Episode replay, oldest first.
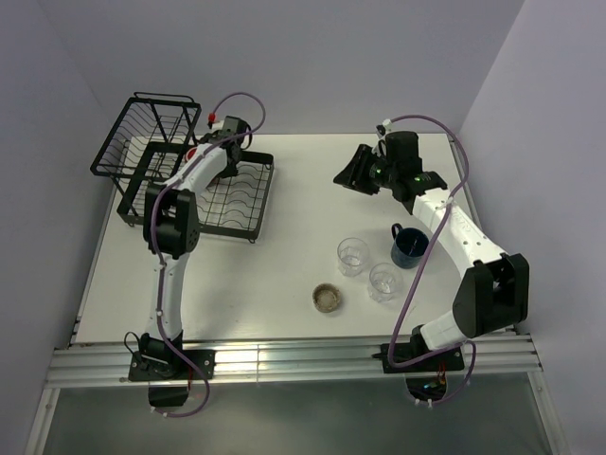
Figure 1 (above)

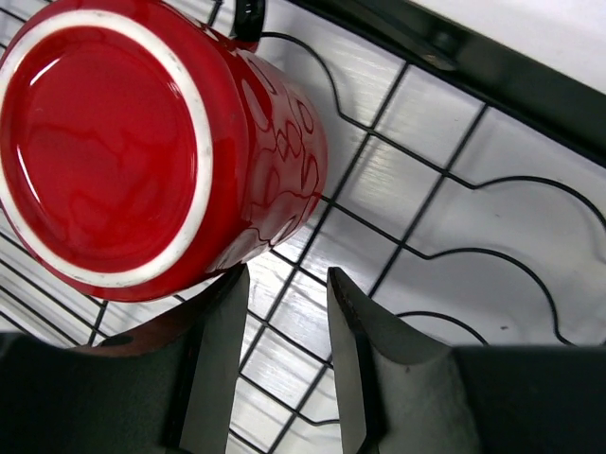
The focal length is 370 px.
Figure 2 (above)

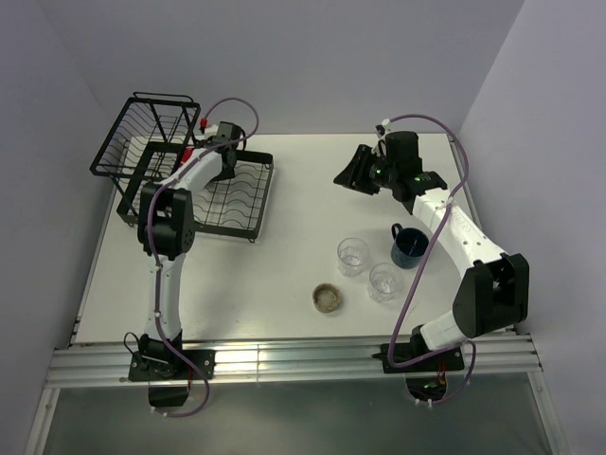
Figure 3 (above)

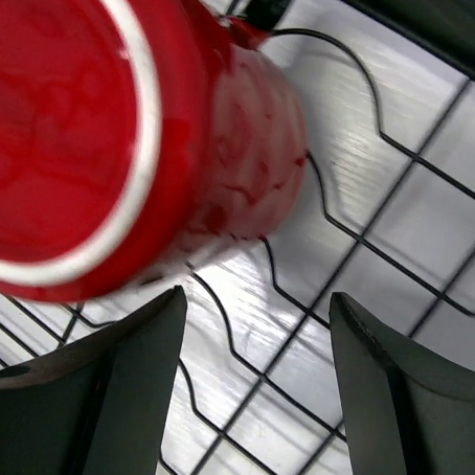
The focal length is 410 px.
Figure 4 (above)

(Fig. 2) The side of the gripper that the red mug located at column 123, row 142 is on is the left.
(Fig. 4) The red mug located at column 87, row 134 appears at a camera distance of 8 centimeters.
